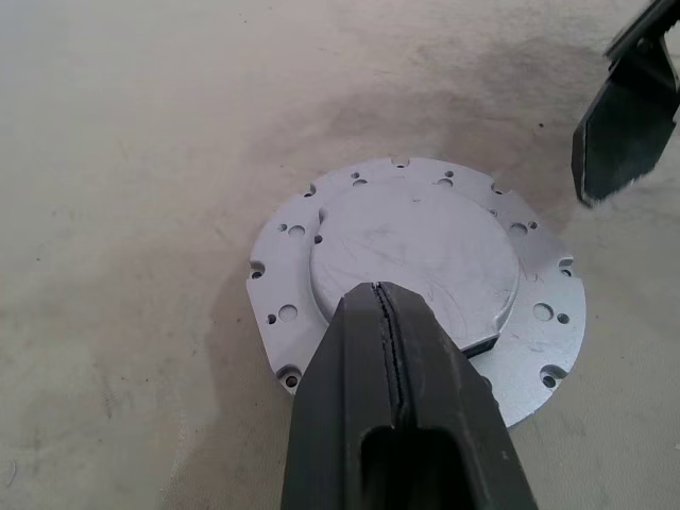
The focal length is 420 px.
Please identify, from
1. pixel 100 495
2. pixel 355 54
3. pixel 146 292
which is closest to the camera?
pixel 100 495

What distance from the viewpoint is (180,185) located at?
0.562ft

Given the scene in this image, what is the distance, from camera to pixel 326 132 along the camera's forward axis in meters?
0.191

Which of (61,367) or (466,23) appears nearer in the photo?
(61,367)

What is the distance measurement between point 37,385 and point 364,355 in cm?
11.4

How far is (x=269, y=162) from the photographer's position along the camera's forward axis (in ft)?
0.589

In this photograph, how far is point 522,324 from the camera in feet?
0.367

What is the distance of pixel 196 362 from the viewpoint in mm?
130

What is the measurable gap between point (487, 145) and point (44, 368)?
188 millimetres

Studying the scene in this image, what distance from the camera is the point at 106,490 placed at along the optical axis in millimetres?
110

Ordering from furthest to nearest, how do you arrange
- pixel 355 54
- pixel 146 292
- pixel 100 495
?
pixel 355 54 > pixel 146 292 > pixel 100 495

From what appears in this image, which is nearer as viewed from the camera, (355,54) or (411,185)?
(411,185)

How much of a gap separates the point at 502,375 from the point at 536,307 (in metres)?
0.025

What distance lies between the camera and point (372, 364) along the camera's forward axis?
64 millimetres

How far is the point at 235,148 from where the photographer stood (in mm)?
184

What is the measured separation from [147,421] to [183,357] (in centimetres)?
2.0

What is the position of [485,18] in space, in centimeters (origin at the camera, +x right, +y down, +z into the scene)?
(8.7, -14.2, 24.7)

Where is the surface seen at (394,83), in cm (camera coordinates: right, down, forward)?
(2.8, -8.9, 21.4)

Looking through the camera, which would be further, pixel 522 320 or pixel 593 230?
pixel 593 230

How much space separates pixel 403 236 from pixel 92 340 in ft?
0.340

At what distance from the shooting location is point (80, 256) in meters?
0.151

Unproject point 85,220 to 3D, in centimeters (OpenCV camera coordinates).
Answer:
(-9.8, -1.4, 16.1)

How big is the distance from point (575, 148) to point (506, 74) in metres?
0.101
